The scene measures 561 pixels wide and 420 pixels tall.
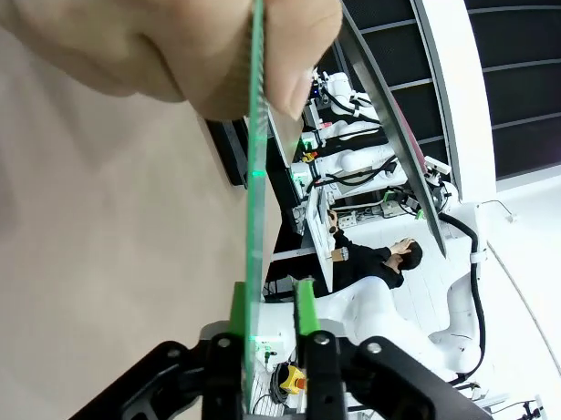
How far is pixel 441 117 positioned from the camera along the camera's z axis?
3.996 meters

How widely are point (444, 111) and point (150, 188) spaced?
4.267m

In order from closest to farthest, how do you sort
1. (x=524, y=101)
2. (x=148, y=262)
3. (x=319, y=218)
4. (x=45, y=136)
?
(x=45, y=136), (x=148, y=262), (x=319, y=218), (x=524, y=101)

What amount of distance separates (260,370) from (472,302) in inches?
25.29

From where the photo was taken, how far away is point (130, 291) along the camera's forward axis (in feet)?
1.013

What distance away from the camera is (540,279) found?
2554 millimetres

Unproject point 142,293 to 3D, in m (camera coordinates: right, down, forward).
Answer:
(-0.147, 0.090, 0.325)

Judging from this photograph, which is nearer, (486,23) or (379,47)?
(486,23)

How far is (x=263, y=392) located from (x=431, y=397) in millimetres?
923

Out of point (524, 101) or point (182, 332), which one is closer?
point (182, 332)

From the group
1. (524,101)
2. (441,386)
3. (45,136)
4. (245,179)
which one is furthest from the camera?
(524,101)

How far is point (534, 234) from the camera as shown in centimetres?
301.6

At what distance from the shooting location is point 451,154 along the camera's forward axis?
156.32 inches

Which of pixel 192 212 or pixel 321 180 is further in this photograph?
pixel 321 180

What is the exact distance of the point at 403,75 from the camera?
4.001 metres

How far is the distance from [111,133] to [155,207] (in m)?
0.106

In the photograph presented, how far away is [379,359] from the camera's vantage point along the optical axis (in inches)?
3.85

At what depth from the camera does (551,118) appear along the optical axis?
10.962ft

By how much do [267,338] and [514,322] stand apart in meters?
2.722

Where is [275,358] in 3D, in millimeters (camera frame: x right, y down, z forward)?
(-13, 439, 910)

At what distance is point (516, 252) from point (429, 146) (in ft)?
6.286

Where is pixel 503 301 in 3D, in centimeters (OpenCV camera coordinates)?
(214.8, 87.1, 258.3)

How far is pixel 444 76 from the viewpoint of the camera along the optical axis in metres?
3.513
